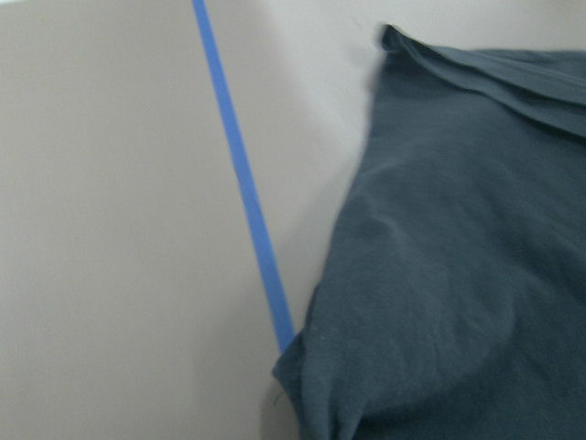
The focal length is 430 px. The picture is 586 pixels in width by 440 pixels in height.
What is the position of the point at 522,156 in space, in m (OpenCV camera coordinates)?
(0.144, -0.042, 0.268)

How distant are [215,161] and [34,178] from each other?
131 millimetres

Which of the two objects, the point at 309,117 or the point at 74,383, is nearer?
the point at 74,383

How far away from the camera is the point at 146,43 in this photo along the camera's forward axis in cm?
36.6

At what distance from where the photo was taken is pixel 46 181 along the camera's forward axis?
0.979 feet

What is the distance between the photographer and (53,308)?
24.7cm

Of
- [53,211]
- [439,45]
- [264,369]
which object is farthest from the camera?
[439,45]

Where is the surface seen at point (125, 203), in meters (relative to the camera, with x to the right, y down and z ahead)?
(-0.111, -0.013, 0.283)

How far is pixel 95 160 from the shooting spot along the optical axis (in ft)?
0.998

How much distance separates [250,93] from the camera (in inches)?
12.84

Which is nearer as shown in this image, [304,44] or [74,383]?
[74,383]

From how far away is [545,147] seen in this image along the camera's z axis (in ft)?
0.890

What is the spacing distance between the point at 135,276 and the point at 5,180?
137 millimetres

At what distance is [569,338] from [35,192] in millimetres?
334

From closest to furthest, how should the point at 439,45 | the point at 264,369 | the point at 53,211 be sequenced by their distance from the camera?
the point at 264,369 < the point at 53,211 < the point at 439,45

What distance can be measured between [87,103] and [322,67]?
18.8 cm

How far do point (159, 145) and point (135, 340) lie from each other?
5.56 inches

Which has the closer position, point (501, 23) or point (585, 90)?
point (585, 90)

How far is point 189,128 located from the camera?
312 mm

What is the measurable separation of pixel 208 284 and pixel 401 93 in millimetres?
197

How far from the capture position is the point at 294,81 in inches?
12.97

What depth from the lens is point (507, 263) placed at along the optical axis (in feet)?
0.744

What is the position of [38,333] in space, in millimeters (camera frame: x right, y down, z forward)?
(-144, 63, 240)
